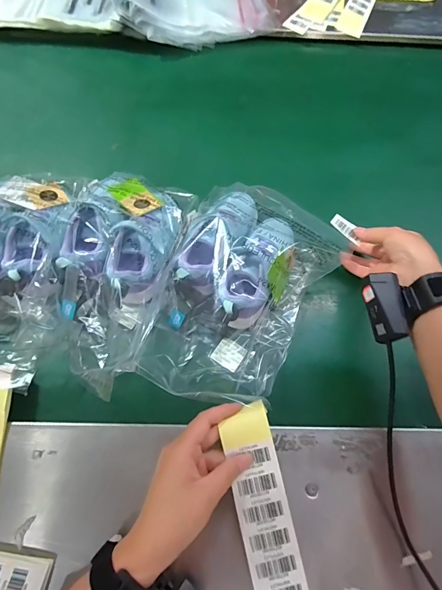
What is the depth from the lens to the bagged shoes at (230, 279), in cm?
44.7
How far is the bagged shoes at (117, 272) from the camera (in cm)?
44.9
